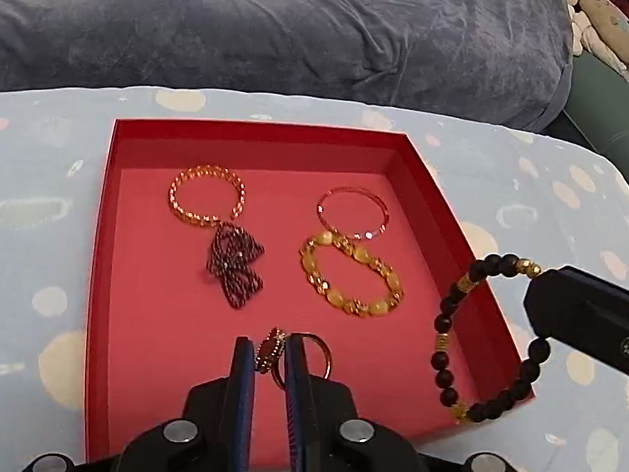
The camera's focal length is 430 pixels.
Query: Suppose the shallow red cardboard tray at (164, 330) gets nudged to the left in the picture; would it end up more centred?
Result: no
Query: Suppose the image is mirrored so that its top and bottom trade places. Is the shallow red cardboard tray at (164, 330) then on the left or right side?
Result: left
